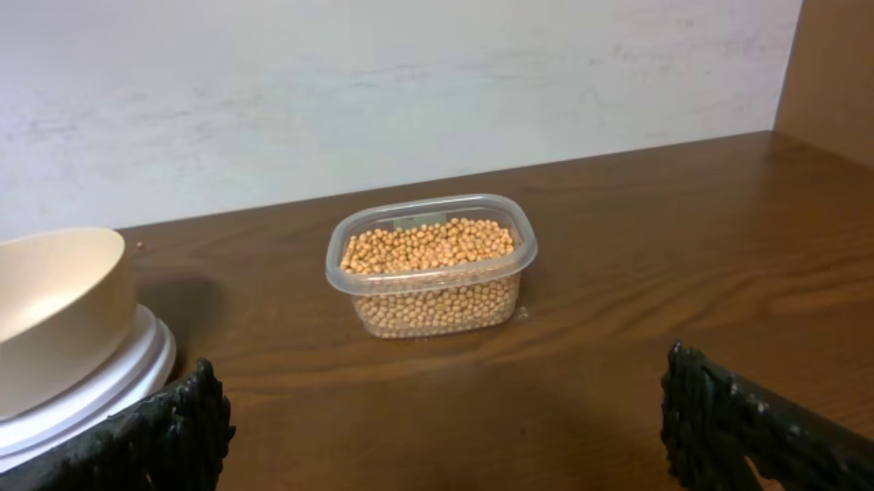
Distance from the fingertips to the bowl seen at <56, 319>: 279 mm.
